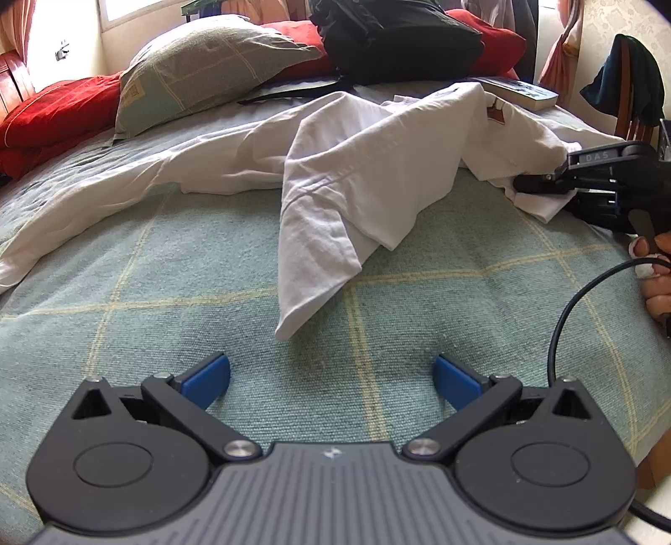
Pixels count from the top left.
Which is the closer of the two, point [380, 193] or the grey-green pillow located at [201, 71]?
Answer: point [380, 193]
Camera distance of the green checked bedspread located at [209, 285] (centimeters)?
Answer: 18.0 centimeters
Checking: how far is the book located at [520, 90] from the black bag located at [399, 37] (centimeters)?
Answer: 34.5 centimeters
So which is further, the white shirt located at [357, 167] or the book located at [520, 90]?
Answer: the book
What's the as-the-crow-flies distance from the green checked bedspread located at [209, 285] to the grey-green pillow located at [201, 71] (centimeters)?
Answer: 53.9 centimeters
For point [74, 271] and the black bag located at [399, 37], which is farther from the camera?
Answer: the black bag located at [399, 37]
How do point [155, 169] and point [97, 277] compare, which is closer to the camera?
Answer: point [97, 277]
